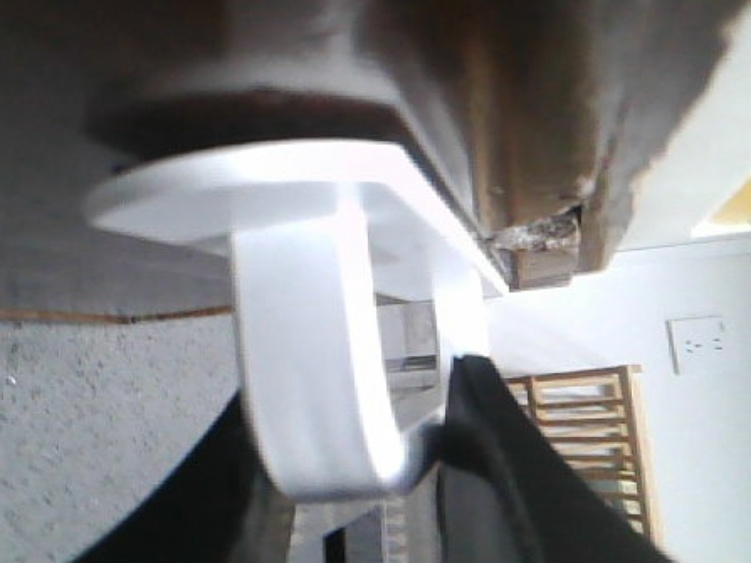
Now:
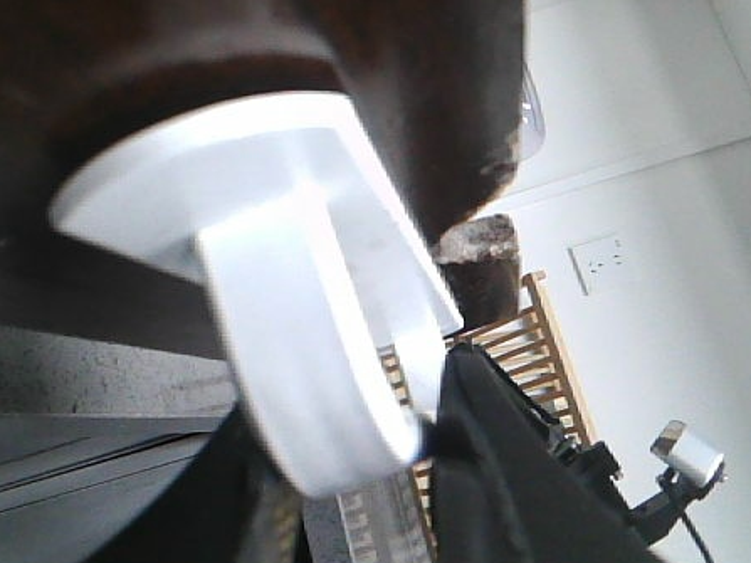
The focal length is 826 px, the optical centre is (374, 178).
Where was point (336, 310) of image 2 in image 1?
moved
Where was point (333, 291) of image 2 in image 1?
moved
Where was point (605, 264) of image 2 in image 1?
[703, 346]
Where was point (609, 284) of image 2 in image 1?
[703, 368]
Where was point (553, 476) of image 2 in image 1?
on the gripper
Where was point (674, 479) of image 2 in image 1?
out of view
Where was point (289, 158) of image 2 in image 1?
moved
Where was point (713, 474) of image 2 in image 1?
out of view
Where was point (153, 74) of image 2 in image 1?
on the gripper
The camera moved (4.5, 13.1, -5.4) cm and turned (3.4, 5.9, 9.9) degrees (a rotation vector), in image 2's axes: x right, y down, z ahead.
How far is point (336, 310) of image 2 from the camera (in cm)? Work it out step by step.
Same point in image 1: it moved, so can't triangulate
Depth ≈ 7.6 cm
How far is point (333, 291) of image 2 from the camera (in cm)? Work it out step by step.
Same point in image 1: it moved, so can't triangulate
Depth ≈ 7.6 cm
